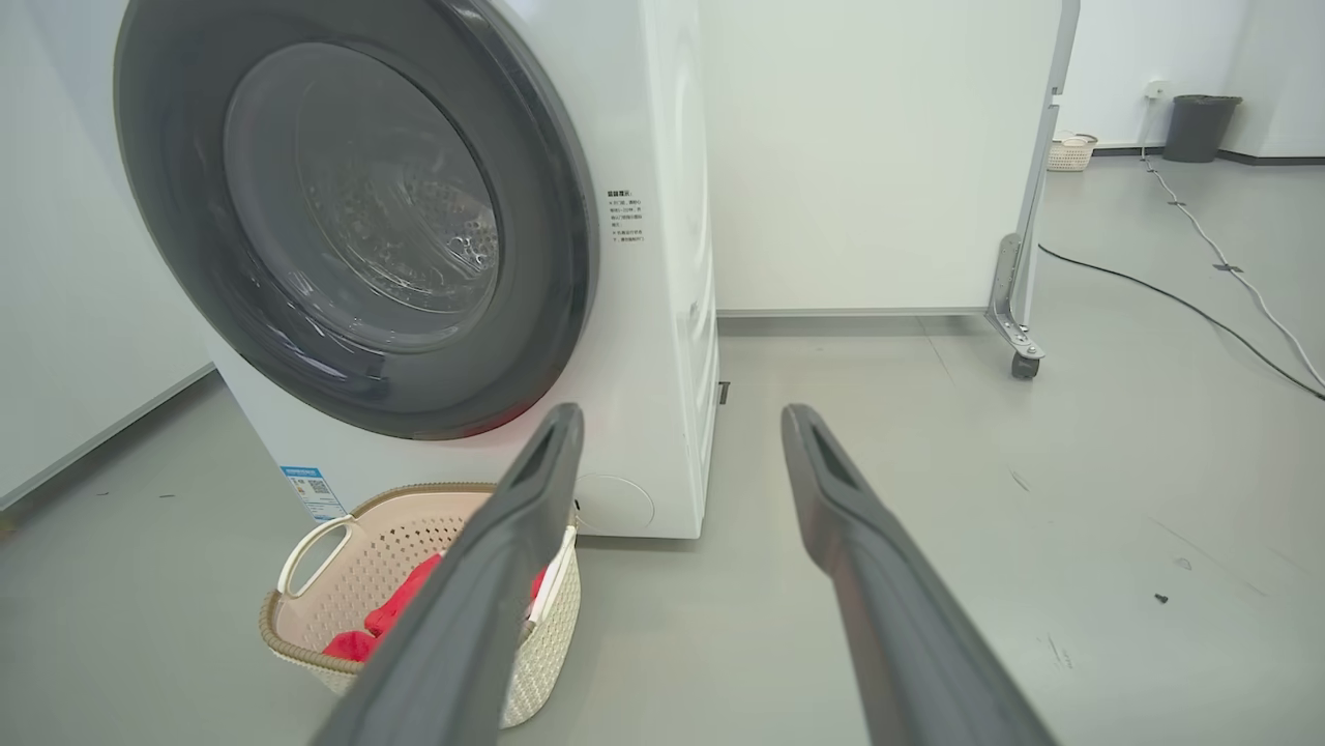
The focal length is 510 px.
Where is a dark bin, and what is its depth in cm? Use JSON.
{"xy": [1202, 125], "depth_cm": 213.2}
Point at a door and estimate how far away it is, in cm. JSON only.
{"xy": [356, 217], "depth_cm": 51.7}
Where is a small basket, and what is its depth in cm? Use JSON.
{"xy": [1070, 153], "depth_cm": 228.8}
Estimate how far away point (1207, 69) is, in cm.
218.7
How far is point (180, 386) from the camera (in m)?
1.147
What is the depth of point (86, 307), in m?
0.938
